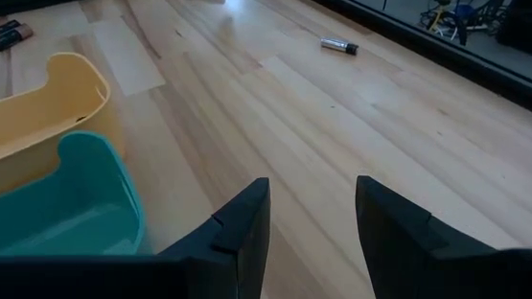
1. Say whether the teal tray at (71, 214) is less than 400 millimetres from the pincer tips. Answer in JSON.
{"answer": true}
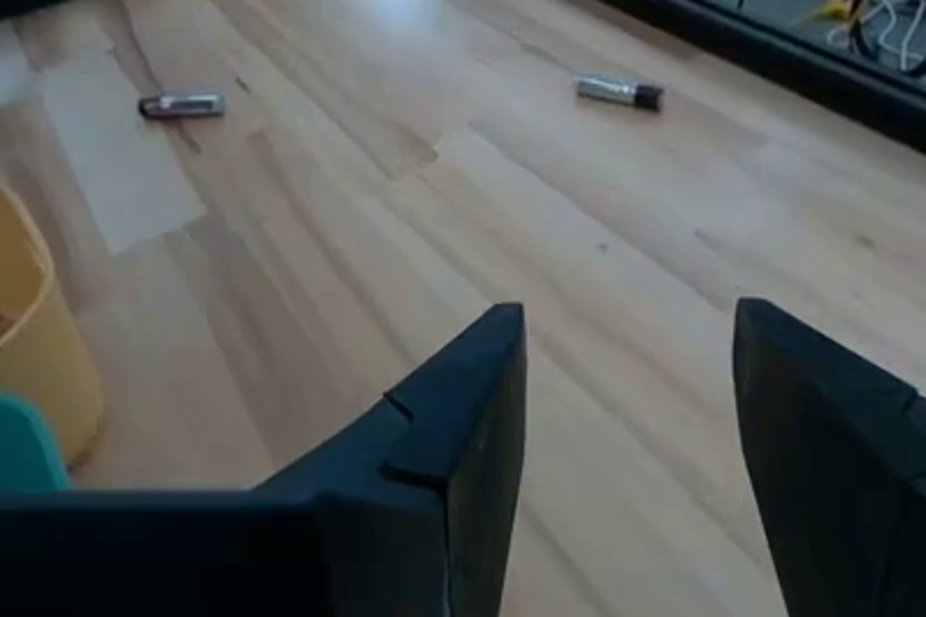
2. Say whether the black-and-copper battery at (200, 105) is less than 700 millimetres from the pincer tips. Answer in JSON.
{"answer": true}
